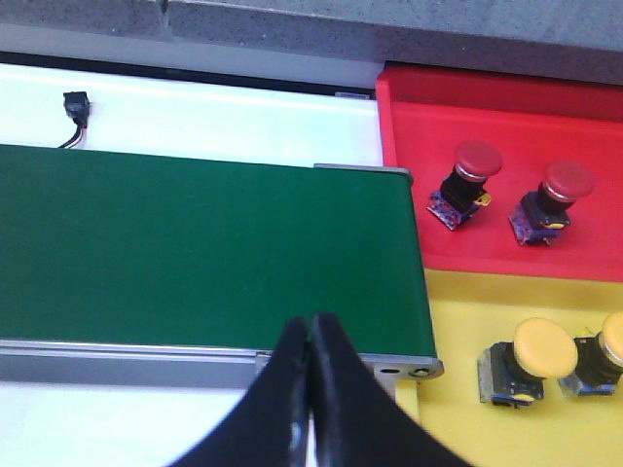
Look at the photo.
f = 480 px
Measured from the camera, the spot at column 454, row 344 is 36.6 centimeters away.
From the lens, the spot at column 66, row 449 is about 30.2 centimeters away.
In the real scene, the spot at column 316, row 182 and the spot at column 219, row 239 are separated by 8.7 centimeters, point to point.
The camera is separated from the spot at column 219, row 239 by 32.2 centimeters.
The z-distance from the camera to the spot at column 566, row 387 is 34.7 centimeters.
